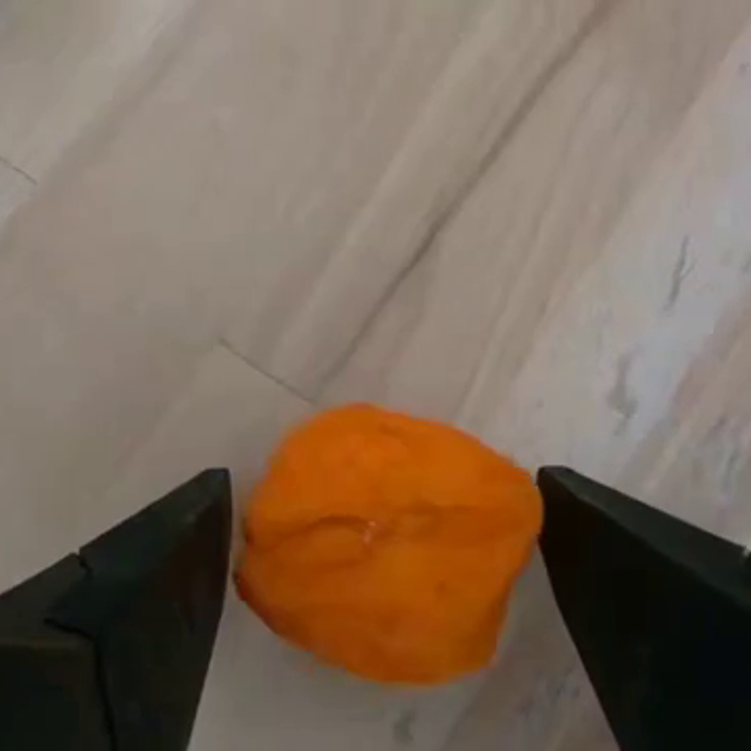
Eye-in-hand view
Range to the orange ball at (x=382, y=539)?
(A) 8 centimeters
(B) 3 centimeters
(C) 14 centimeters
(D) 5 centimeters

(A)

